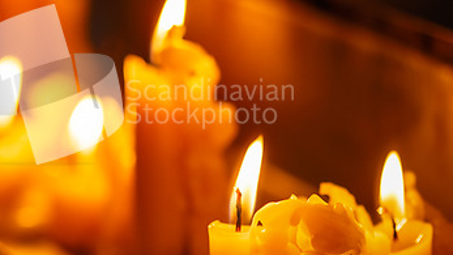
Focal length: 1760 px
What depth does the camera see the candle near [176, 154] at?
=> 58.1 centimeters
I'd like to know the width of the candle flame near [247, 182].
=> 0.7 centimeters
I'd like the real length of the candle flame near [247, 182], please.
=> 2.8 centimeters
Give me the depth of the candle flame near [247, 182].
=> 53.1 centimeters
